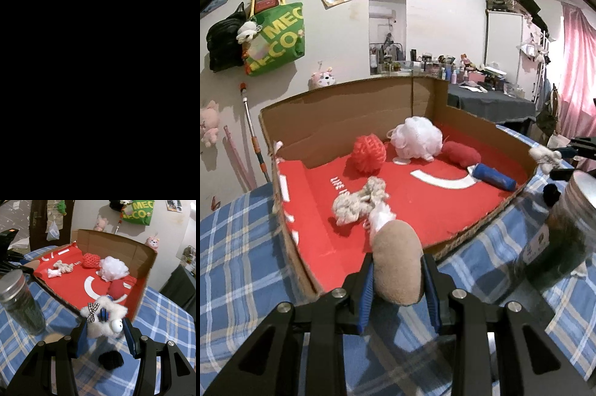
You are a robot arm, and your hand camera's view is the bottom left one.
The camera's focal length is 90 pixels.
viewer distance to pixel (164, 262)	88.6 cm.
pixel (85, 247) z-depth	38.3 cm.
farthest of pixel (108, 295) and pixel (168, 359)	Pixel (108, 295).
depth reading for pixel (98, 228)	101.5 cm.
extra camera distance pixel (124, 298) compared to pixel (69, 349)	19.4 cm.
